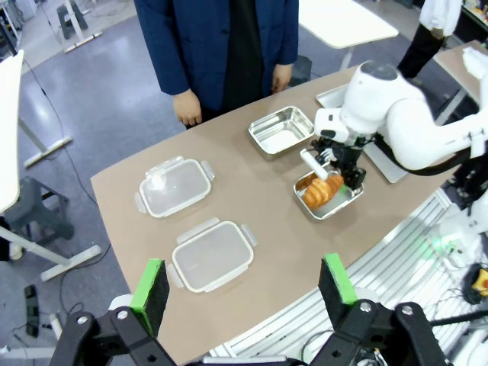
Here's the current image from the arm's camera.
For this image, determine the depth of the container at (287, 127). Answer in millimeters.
874 mm
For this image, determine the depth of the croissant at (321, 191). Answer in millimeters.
723 mm
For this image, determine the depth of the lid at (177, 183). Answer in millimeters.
764 mm
